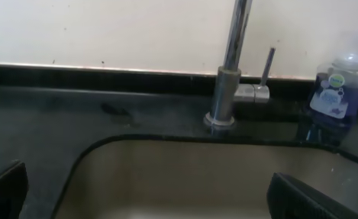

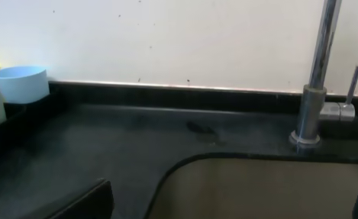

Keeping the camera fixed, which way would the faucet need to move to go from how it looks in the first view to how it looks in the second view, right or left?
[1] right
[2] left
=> [1]
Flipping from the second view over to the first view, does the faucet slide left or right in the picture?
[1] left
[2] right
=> [1]
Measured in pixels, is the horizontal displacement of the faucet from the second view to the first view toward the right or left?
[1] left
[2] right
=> [1]
